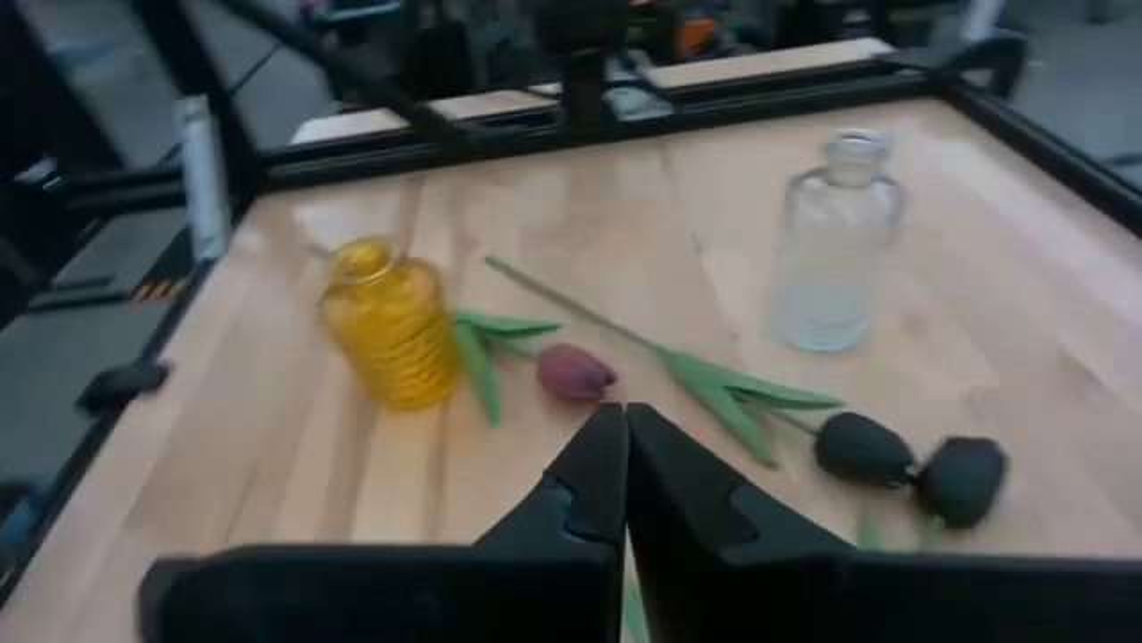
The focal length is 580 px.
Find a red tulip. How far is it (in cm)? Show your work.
Pixel: (577, 375)
Edges: (538, 357), (603, 390)
Size in the image = √((603 − 538)² + (390 − 357)²) = 73 px
Physical size ≈ 4.4 cm
Distance from the camera = focal length × physical size ÷ size in the image = 580 × 4.4 ÷ 73 = 35.0 cm
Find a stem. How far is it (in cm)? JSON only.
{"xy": [493, 259], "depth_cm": 46.7}
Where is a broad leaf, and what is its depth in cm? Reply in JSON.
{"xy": [473, 354], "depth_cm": 37.5}
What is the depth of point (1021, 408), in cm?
31.2
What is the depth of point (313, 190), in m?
0.59
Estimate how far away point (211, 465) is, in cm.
34.8
